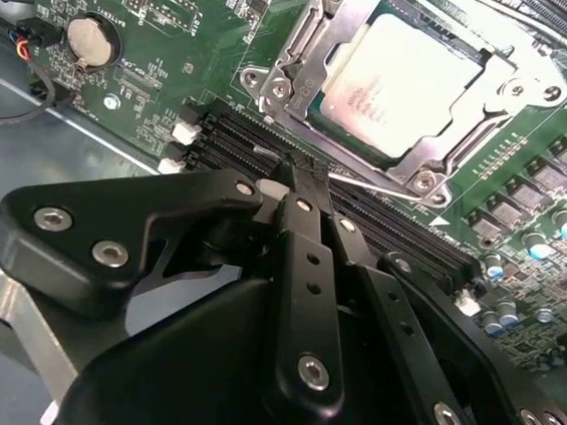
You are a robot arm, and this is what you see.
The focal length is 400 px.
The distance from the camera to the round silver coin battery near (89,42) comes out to 0.160 m.
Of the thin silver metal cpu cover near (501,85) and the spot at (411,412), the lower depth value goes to the spot at (411,412).
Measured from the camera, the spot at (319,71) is 0.146 m away.
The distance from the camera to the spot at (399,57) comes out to 0.136 m.
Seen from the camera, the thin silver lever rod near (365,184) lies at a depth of 0.176 m.
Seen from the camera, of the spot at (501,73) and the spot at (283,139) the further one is the spot at (283,139).
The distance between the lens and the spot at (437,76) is 0.137 m.
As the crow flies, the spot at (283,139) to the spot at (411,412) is 0.127 m.
